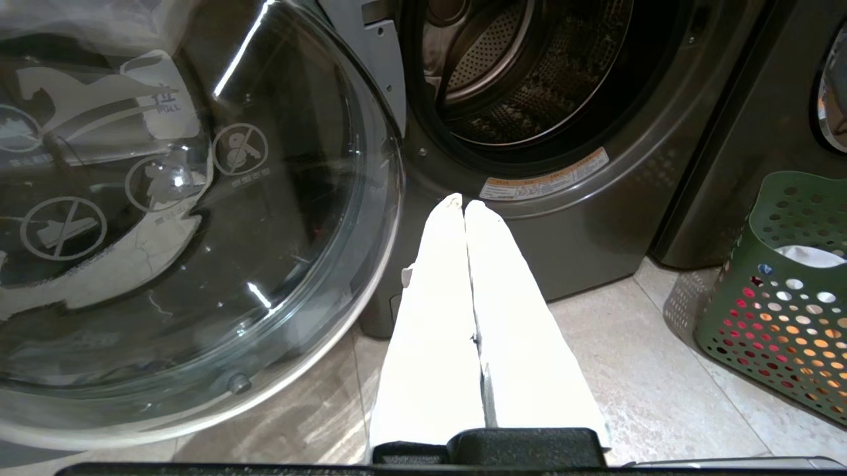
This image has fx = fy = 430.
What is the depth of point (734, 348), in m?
0.784
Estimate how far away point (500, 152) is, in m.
0.751
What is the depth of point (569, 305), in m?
0.943
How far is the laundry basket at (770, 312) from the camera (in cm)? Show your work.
True size ~ 38.5 cm
Edges: (770, 174), (770, 387)
Size in the image = 387 - 174 = 213 px
Depth = focal length * true size / size in the image = 430 * 38.5 / 213 = 77.7 cm
